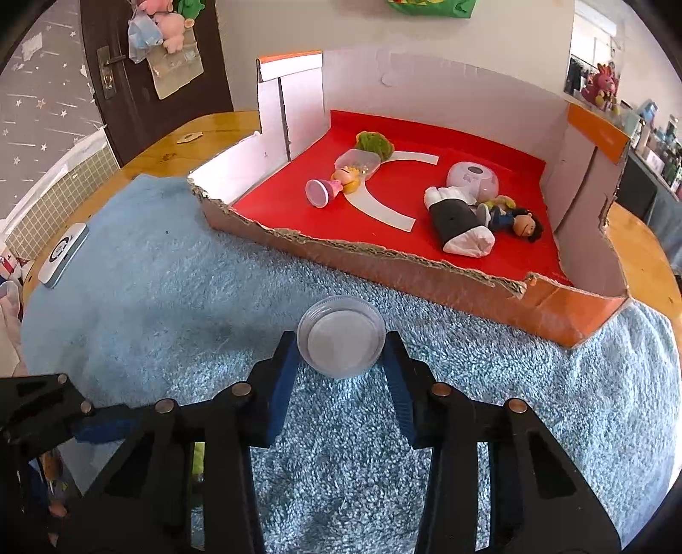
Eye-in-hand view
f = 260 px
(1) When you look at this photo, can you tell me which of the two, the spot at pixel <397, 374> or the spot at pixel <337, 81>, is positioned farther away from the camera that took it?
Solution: spot at pixel <337, 81>
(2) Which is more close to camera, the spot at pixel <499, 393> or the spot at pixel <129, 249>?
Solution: spot at pixel <499, 393>
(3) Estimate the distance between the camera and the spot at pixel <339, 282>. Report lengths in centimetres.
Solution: 15.0
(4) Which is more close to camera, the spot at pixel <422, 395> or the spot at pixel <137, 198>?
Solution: spot at pixel <422, 395>
